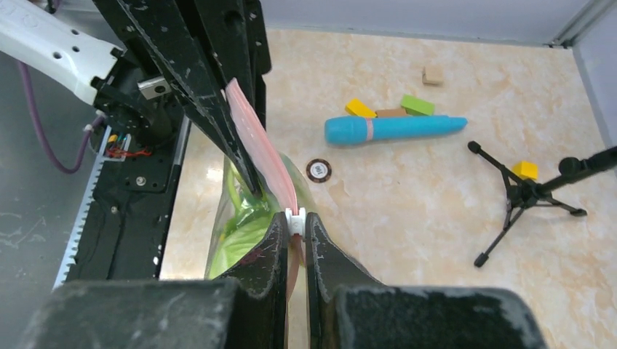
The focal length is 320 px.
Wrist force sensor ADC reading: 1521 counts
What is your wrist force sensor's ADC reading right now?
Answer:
My wrist force sensor's ADC reads 1521 counts.
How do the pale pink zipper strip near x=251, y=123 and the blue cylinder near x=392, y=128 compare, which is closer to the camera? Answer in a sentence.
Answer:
The closer one is the pale pink zipper strip.
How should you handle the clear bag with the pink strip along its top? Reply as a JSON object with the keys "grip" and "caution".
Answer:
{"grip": "pinch the pink strip firmly but gently", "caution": "avoid pulling hard, as the thin plastic could tear or spill its contents"}
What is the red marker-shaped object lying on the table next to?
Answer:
It's blue, not red; it's beside some small coloured blocks.
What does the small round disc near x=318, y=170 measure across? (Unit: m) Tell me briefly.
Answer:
Just about 0.040m.
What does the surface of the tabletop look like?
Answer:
It has a mottled, marble-like pattern in pale beige and cream.
